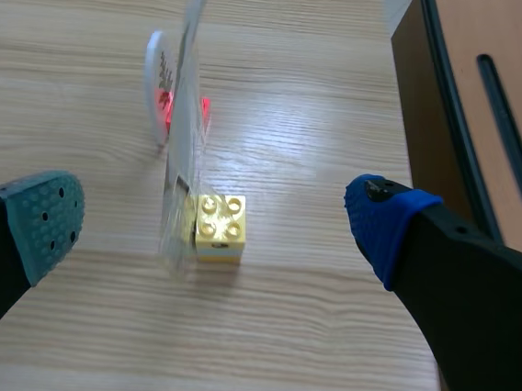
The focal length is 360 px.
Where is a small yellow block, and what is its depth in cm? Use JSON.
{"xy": [221, 235], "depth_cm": 24.4}
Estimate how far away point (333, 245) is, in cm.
29.9
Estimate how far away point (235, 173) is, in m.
0.319
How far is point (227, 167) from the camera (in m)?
0.321
